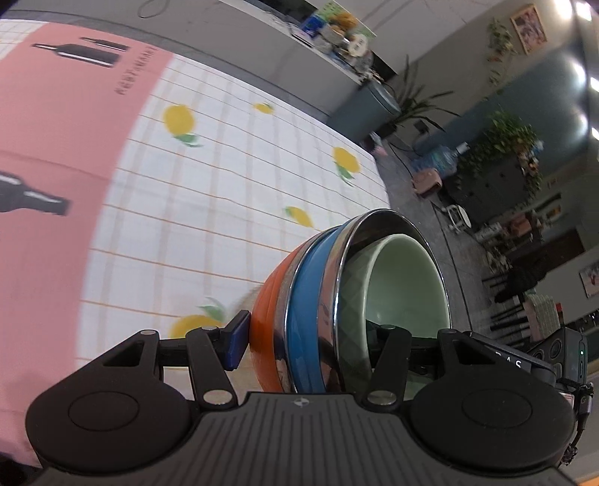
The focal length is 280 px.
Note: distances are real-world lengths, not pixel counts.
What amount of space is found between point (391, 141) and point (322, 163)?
193.2 cm

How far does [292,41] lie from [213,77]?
1.046 m

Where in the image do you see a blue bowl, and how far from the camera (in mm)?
(305,283), 112 mm

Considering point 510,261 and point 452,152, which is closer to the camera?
point 452,152

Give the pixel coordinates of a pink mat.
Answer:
(56,131)

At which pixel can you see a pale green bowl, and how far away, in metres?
[407,276], 0.172 metres

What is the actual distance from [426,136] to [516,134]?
89.5cm

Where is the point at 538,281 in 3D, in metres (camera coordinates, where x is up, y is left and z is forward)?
(-0.321, -2.357, 1.985)

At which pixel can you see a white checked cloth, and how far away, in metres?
[224,168], 0.324 metres

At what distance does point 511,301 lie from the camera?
2.542 m

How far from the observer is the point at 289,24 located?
1169mm

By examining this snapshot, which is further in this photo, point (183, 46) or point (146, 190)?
point (183, 46)

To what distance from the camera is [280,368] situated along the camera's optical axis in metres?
0.105

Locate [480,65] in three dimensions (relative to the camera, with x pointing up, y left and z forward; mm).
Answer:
(1342, -1318, 1373)

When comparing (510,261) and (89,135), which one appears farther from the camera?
(510,261)

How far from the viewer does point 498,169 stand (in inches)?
80.80

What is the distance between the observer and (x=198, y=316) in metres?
0.232

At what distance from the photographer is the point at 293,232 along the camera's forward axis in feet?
1.166

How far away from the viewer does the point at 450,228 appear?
2243 mm

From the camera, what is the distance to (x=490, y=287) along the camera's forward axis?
8.525 feet

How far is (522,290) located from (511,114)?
164.7 centimetres
